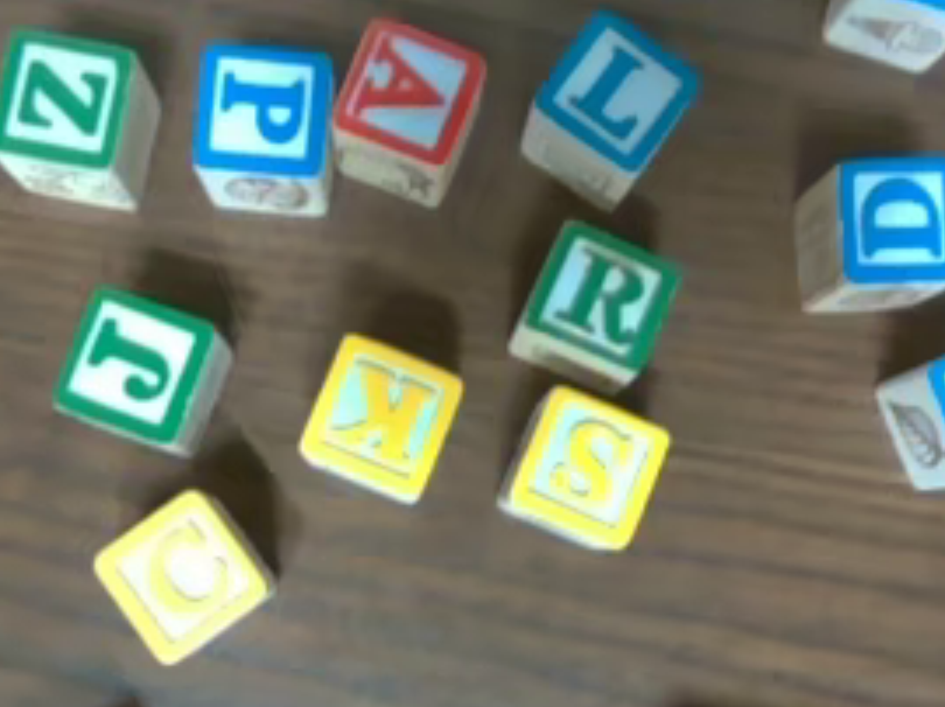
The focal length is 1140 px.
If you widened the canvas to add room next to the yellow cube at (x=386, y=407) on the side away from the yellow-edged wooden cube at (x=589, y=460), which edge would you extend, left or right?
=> left
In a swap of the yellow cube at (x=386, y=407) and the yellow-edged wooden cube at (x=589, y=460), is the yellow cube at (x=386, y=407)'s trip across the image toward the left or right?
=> right
